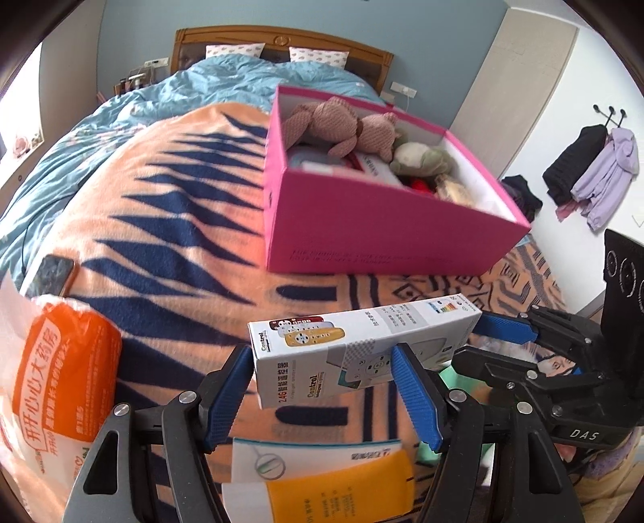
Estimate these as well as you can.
which of the surface at <221, 219> and the patterned blanket at <168, 258> does the camera see from farther away
Answer "unknown" if you can't see it. surface at <221, 219>
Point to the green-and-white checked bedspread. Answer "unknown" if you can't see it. unknown
Give the pixel coordinates of a long white carton. Answer "unknown" if you can't see it. <353, 350>
What is the depth value of the surface at <190, 139> (cm)? Digits only. 31.9
